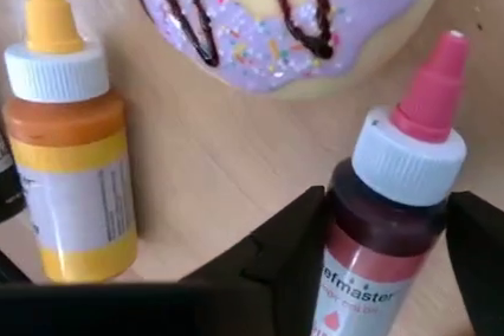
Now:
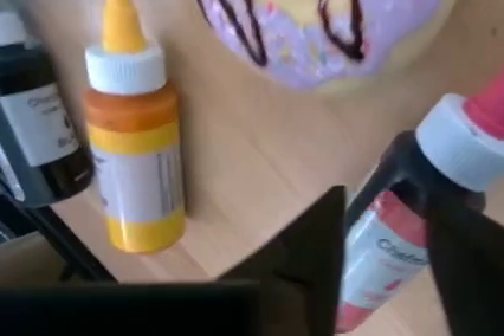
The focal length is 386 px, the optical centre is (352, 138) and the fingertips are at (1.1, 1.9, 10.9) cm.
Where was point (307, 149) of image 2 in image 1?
[271, 161]
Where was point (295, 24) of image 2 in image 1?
[250, 15]
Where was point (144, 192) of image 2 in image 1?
[86, 215]
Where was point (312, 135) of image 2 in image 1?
[277, 145]
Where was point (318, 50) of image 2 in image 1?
[279, 46]
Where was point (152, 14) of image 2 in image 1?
[91, 10]
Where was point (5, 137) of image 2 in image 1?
out of view
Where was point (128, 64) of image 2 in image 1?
[59, 67]
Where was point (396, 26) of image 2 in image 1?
[371, 15]
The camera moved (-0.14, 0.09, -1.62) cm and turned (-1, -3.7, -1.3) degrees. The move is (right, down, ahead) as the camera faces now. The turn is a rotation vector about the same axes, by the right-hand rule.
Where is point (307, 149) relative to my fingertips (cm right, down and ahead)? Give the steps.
Same point in image 1: (271, 161)
Lens distortion: small, but the shift is too small to rely on once the turn is undone
Depth by eye ≈ 15.8 cm
Right of the camera = (x - centre x) · depth / focal length = (307 - 352) · 15.8 / 386 = -1.8 cm
Down from the camera = (y - centre y) · depth / focal length = (149 - 138) · 15.8 / 386 = 0.5 cm
From the fingertips = (right, down, depth) - fingertips = (-1.8, 0.5, 15.8) - (1.1, 1.9, 10.9) = (-2.9, -1.4, 4.9) cm
Is that point where the fingertips would close? no
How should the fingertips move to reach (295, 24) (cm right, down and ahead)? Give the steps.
Same point in image 1: (250, 15)
Lens distortion: small
Without the rotation = (250, 15) rotated by (1, 3.7, 1.3) degrees = (279, 7)
Parallax in y = 7 - 24 = -17 px
Pixels from centre = 7 - 138 = -131 px
Depth = (focal length · move down - pixels from centre · move ahead) / parallax = (386 · 0.09 - (-131) · (-1.62)) / (-17) = (34.74 - 212.22) / (-17) = -177.48 / (-17) = 10.4 cm
Right of the camera = (x - centre x) · depth / focal length = (295 - 352) · 10.4 / 386 = -1.5 cm
Down from the camera = (y - centre y) · depth / focal length = (24 - 138) · 10.4 / 386 = -3.1 cm
From the fingertips = (right, down, depth) - fingertips = (-1.5, -3.1, 10.4) - (1.1, 1.9, 10.9) = (-2.6, -5.0, -0.5) cm
Is that point where the fingertips would close? no
